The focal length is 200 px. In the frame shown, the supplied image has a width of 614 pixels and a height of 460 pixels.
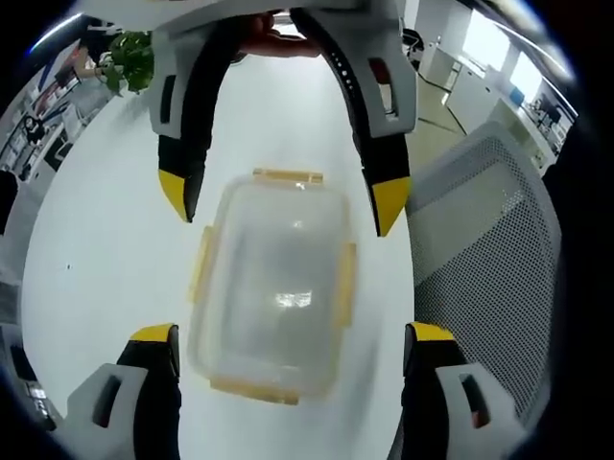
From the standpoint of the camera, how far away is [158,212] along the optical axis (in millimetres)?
242

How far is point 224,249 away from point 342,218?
14.4 cm

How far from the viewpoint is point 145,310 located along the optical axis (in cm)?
18.7

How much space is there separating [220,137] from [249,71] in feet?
1.042

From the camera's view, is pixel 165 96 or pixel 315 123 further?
pixel 315 123

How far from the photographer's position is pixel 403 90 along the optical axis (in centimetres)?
5.9

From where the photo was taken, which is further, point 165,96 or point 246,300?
point 246,300

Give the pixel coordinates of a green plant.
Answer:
(134, 57)

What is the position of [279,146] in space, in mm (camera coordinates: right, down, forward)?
(-32, -130, 287)

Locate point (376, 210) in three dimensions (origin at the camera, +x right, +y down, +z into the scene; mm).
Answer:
(41, -12, 105)

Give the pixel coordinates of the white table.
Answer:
(106, 240)

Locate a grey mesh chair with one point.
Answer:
[480, 249]

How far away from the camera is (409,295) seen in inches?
7.92

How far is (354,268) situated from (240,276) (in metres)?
0.124

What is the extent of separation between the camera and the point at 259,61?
18.24 inches

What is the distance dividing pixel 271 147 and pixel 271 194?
0.289 ft

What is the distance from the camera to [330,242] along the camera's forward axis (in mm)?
226

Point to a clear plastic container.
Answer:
[273, 287]

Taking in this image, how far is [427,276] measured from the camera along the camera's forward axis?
0.746 ft

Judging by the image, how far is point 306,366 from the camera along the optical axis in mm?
172

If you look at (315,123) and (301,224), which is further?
(315,123)
